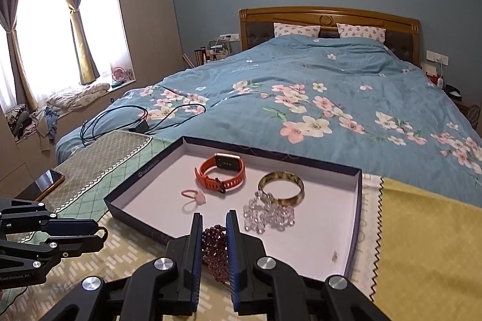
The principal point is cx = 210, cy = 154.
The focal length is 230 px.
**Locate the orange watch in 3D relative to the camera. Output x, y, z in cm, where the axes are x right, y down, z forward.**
(1.5, -0.2, 35.1)

